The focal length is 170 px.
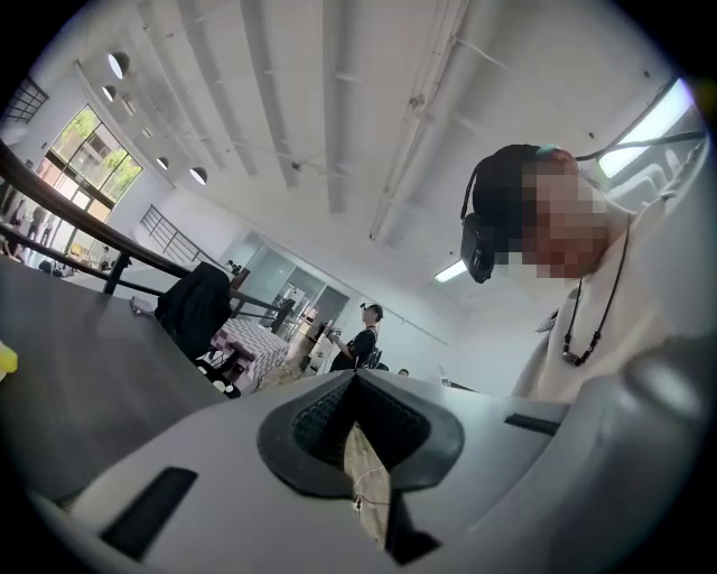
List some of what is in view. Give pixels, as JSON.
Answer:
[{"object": "distant person", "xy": [364, 331]}]

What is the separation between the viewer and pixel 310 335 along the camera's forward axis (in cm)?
431.3

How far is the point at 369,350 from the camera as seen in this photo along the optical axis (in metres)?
1.887

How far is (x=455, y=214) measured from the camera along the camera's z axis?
7.291 feet

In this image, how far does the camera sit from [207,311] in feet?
2.880

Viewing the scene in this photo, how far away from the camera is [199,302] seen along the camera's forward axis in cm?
84.2

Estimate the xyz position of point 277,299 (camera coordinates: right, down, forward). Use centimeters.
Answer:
(-214.5, 32.1, 429.7)

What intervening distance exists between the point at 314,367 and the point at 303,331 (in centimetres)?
116.1

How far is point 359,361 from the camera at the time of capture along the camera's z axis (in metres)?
1.866

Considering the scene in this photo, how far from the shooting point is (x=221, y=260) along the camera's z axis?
3396mm

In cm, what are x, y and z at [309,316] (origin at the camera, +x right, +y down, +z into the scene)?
(-125.4, 76.2, 435.3)

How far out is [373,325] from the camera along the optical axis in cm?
197.7
